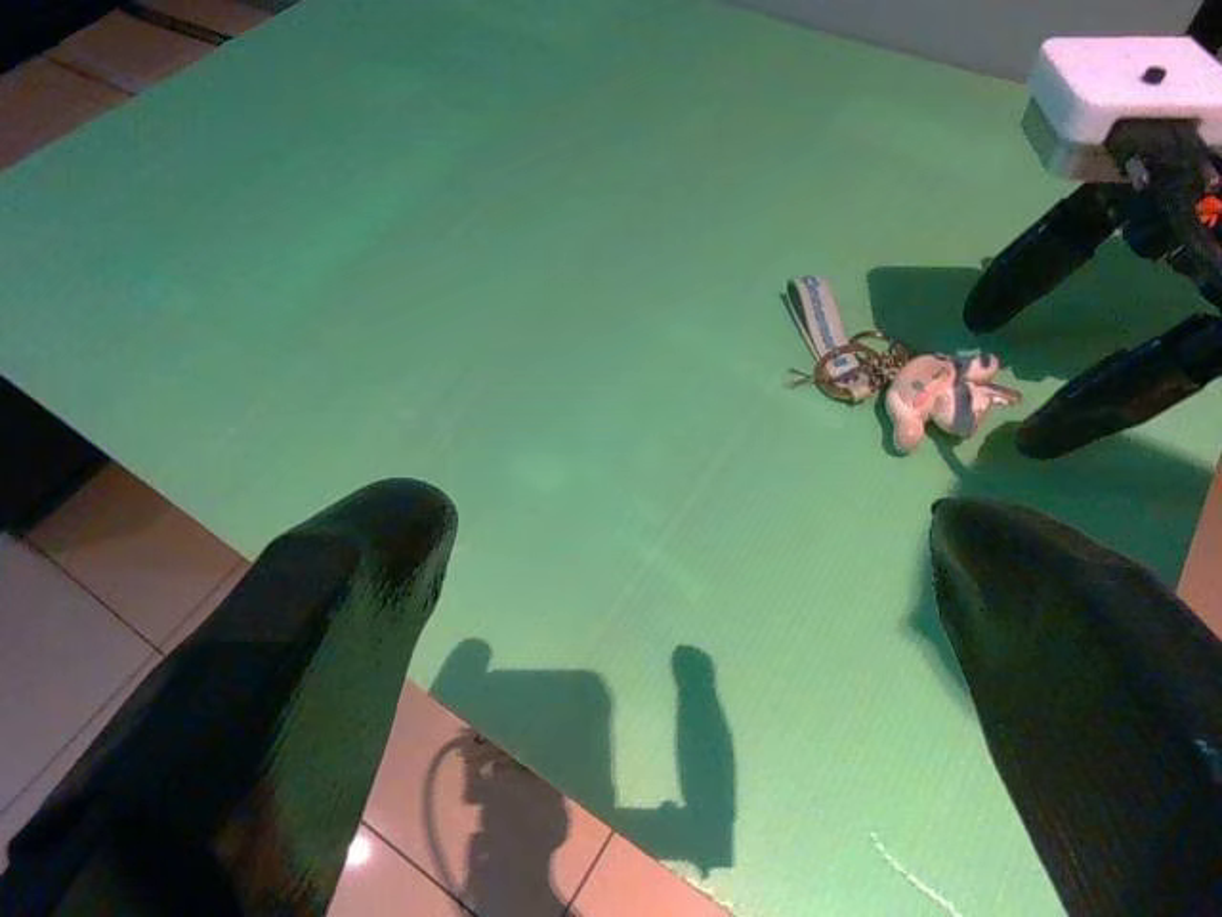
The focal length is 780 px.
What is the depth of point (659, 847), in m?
0.237
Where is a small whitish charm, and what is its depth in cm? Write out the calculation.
Location: (944, 390)
Edges: (940, 356), (961, 435)
Apparent span = √((961 − 940)² + (435 − 356)²) = 82 px
Physical span ≈ 3.3 cm
Depth = focal length × physical span ÷ apparent span = 780 × 3.3 ÷ 82 = 31.4 cm
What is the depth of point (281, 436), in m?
0.321
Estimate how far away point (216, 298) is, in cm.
36.5
